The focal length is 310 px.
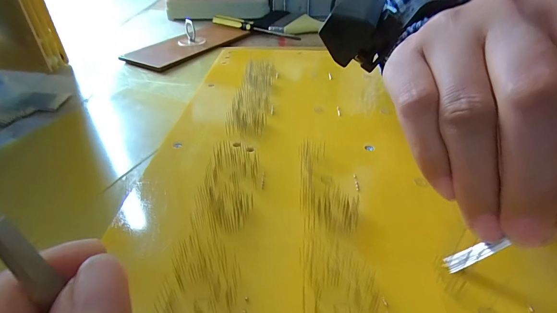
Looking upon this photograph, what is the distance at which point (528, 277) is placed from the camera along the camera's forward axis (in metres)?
0.115

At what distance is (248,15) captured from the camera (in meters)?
0.587

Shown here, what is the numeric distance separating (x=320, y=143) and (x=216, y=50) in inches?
13.05

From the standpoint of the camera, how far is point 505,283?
4.50 inches

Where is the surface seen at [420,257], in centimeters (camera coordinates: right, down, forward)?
(5.6, 3.9, 12.3)

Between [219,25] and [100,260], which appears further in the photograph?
[219,25]

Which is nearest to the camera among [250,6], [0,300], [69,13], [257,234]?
[0,300]

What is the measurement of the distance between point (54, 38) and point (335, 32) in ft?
1.280

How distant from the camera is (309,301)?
0.358 feet

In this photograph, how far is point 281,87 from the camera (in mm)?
269

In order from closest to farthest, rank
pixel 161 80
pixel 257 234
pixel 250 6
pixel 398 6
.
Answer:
1. pixel 257 234
2. pixel 398 6
3. pixel 161 80
4. pixel 250 6

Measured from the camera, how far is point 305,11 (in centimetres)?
59.0

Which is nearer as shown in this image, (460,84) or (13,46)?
(460,84)

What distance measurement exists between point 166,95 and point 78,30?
78.9 centimetres

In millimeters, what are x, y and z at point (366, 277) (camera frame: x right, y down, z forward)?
(32, 44, 115)

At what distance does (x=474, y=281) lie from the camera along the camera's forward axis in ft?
0.376

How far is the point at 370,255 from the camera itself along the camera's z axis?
122mm

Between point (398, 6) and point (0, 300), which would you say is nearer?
point (0, 300)

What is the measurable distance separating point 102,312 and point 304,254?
76 mm

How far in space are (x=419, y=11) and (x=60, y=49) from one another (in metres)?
0.434

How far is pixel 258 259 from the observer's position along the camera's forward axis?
12.3cm

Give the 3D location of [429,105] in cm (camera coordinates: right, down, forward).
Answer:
(5.2, -1.7, 10.7)

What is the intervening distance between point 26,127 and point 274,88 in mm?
238
